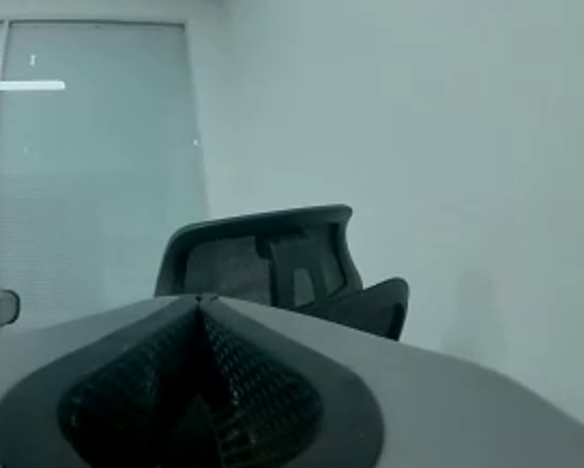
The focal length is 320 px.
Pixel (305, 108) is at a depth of 48.0 in.
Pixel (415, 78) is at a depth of 31.5 in.
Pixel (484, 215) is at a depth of 29.2 in.
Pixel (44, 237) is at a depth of 49.4 in.
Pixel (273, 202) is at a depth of 61.0 in.
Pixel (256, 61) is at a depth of 58.0 in.
